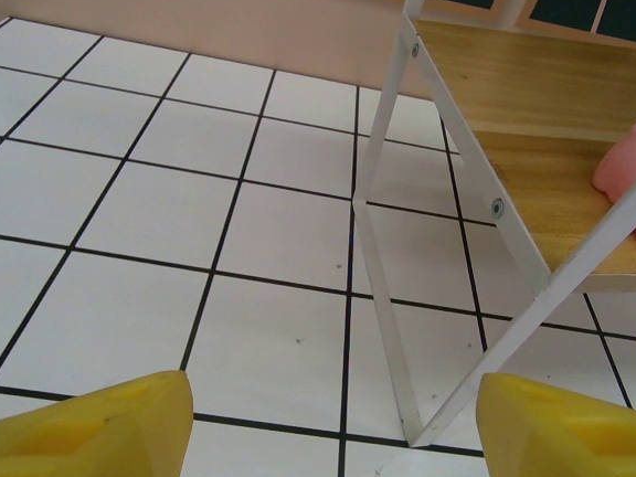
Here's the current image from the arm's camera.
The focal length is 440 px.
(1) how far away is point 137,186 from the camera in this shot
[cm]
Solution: 35.6 centimetres.
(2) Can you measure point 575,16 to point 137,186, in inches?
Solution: My estimate is 18.3 inches.
